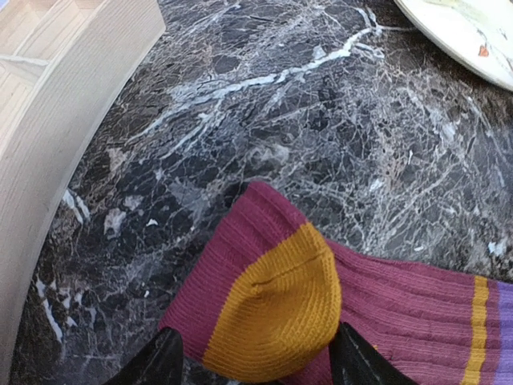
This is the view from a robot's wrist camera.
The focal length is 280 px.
Swinging the camera to the left, is the wooden divided tray @ column 70, row 52 lost from view earlier or later than the middle of the current shot? later
Would the fabric @ column 441, row 324 be cut away before the middle if you cropped the photo bit by bit from its left side? no
